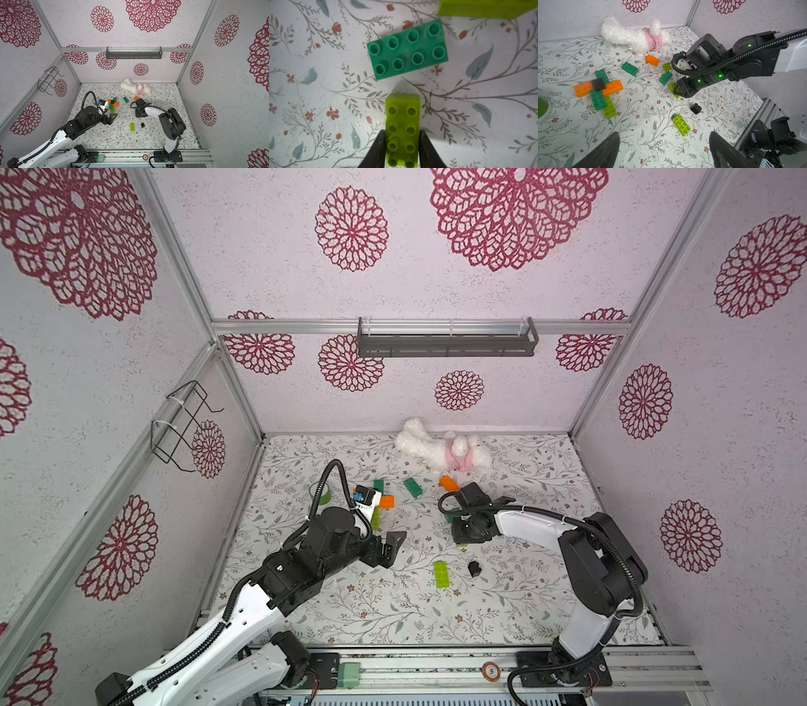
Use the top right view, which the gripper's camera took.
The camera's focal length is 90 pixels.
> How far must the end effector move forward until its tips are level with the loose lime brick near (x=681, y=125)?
17.3cm
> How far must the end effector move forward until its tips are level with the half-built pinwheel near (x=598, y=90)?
19.8cm
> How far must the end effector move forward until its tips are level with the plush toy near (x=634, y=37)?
36.7cm
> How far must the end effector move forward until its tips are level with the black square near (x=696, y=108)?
23.0cm
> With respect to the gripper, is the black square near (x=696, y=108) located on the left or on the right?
right
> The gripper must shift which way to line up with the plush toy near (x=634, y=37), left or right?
left
